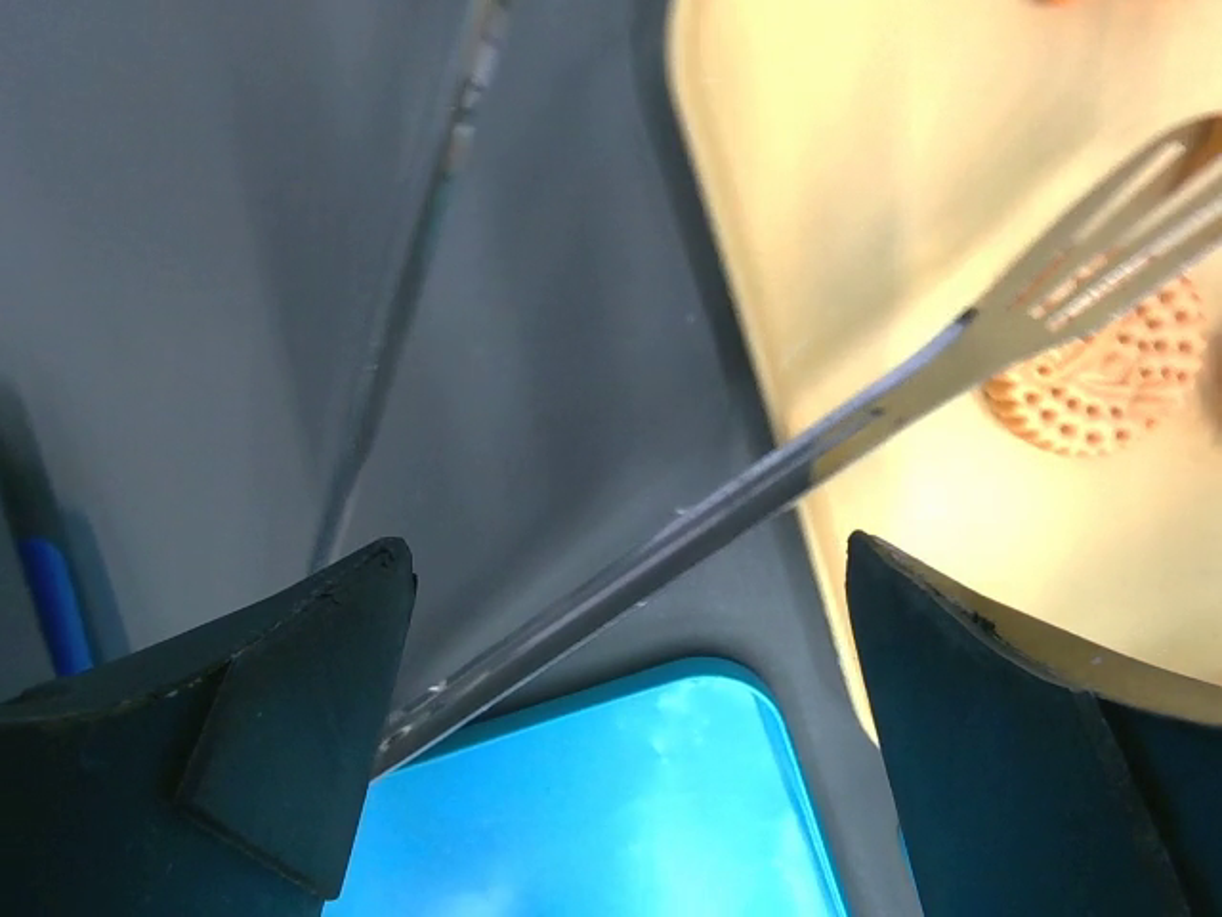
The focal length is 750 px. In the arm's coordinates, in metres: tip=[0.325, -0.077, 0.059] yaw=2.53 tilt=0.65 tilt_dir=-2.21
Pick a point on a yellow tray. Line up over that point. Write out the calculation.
Yellow tray: pixel (860, 230)
Spot straight below the gripper: (624, 498)
Gap right in the image ≈ 0.055 m
Gap up in the image ≈ 0.066 m
Image right, in the arm's axes = (cos(yaw), sin(yaw)) = (cos(2.53), sin(2.53)) = (-0.819, 0.574)
Image up, in the arm's axes = (-sin(yaw), cos(yaw)) = (-0.574, -0.819)
Move = gap right × image right + gap up × image up = 0.055 × (-0.819, 0.574) + 0.066 × (-0.574, -0.819) = (-0.083, -0.022) m
New position = tip + move = (0.325, -0.077) + (-0.083, -0.022) = (0.242, -0.099) m
Length of the move = √((-0.083)² + (-0.022)²) = 0.086 m
Lined up to begin with (within 0.02 m)? 0.086 ≥ 0.02, so no
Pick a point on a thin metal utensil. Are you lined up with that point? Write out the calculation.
Thin metal utensil: pixel (764, 488)
Spot straight below the gripper: (624, 498)
Gap right in the image ≈ 0.036 m
Gap up in the image ≈ 0.003 m
Image right, in the arm's axes = (cos(yaw), sin(yaw)) = (cos(2.53), sin(2.53)) = (-0.819, 0.574)
Image up, in the arm's axes = (-sin(yaw), cos(yaw)) = (-0.574, -0.819)
Move = gap right × image right + gap up × image up = 0.036 × (-0.819, 0.574) + 0.003 × (-0.574, -0.819) = (-0.031, 0.018) m
New position = tip + move = (0.325, -0.077) + (-0.031, 0.018) = (0.294, -0.059) m
Length of the move = √((-0.031)² + 0.018²) = 0.036 m
Lined up (within 0.02 m)? 0.036 ≥ 0.02, so no
